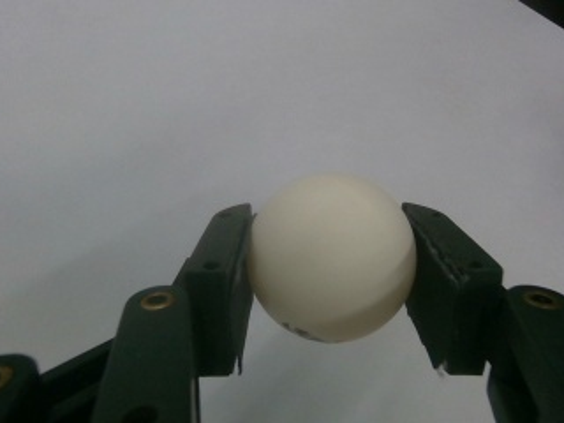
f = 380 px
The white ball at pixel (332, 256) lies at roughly 3 in from the camera.
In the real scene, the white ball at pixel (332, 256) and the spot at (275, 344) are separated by 4 in, point to point.
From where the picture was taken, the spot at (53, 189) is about 7 in away.
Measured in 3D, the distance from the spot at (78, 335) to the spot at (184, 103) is 5 in.
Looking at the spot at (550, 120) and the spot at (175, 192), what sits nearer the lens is the spot at (175, 192).
